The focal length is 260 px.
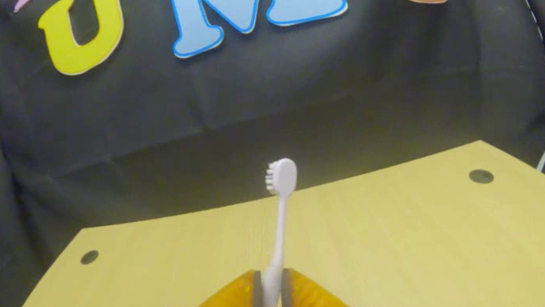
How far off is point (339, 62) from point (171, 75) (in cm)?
34.1

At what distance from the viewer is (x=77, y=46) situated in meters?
0.431

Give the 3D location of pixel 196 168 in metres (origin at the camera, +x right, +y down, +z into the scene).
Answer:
(-0.175, 0.037, 0.559)

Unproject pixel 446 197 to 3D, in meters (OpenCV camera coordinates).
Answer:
(0.324, 0.089, 0.382)

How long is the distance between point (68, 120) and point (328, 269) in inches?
27.91

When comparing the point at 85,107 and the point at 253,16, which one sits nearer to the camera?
the point at 253,16

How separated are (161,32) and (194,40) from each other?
8.1 centimetres

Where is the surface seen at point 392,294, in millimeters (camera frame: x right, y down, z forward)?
(150, 194, 238)

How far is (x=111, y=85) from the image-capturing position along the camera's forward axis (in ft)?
1.569

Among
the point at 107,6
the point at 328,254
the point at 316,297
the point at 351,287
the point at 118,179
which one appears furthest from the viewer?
the point at 118,179

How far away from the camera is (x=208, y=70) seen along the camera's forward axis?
0.471 metres

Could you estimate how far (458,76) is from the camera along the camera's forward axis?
46.1 cm

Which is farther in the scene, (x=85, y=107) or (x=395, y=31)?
(x=85, y=107)

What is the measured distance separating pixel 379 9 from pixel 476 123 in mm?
420

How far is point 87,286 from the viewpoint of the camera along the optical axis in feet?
1.075

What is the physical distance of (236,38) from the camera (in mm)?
442

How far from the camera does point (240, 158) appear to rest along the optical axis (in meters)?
0.547

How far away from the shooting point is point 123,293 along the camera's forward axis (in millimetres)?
313

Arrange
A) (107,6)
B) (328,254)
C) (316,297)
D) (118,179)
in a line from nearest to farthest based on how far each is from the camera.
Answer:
(316,297) < (328,254) < (107,6) < (118,179)

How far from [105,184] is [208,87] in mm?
420

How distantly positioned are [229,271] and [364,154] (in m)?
0.395

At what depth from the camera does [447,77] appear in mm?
464

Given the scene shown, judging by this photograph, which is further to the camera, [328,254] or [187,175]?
[187,175]
